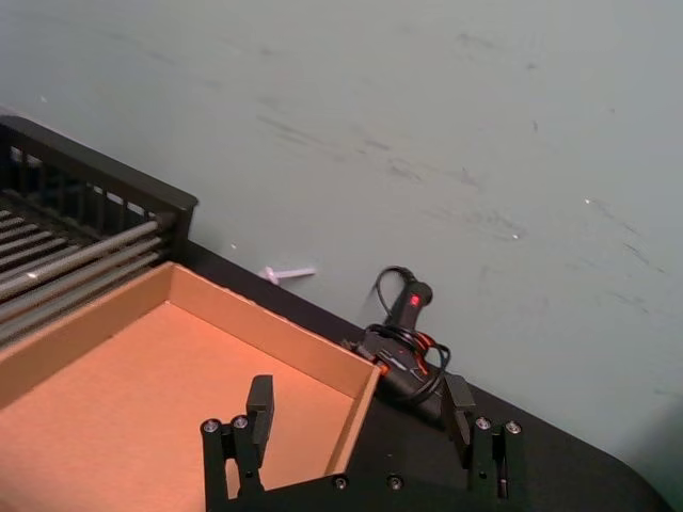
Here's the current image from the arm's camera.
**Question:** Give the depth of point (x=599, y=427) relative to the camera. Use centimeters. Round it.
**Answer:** 40 cm

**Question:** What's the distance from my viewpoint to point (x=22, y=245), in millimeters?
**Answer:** 362 mm

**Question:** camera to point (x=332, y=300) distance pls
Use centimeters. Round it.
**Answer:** 46 cm

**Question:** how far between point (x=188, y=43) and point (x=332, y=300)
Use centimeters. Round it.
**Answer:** 30 cm

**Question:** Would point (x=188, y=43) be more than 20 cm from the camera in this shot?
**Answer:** yes

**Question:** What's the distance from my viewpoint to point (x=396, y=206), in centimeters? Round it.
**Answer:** 40 cm

